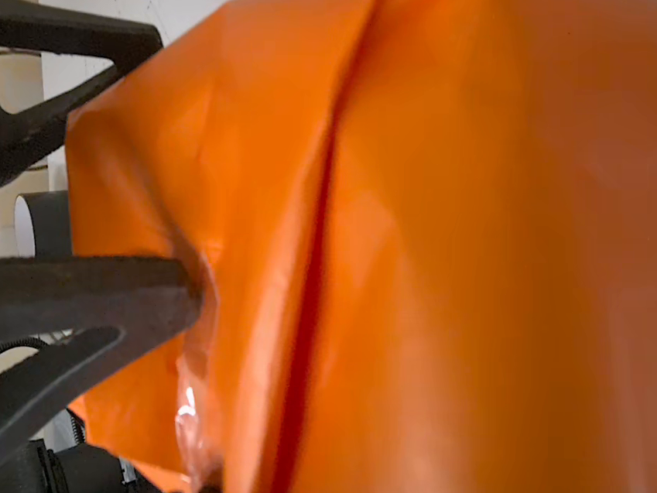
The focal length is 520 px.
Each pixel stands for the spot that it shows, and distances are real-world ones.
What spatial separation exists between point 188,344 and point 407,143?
6.6cm

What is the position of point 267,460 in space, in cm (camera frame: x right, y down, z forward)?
(-0.9, 2.7, 7.1)

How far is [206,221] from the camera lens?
0.09 meters

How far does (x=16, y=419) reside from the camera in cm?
9.3

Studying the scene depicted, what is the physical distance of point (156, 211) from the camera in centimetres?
9.8

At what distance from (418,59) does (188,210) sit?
0.165 feet

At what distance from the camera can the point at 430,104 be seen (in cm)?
5.4

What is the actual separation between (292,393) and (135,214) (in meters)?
0.05

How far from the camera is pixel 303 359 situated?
6.9cm

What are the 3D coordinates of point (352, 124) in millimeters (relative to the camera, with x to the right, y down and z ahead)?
(2, -12, 56)

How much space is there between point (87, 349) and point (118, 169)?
0.120 ft

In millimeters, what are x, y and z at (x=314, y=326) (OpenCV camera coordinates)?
(-2, 9, 68)

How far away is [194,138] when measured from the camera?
8.6 cm

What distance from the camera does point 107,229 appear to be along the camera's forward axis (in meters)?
0.11

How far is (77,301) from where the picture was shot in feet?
0.26

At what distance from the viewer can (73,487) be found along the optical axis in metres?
0.41
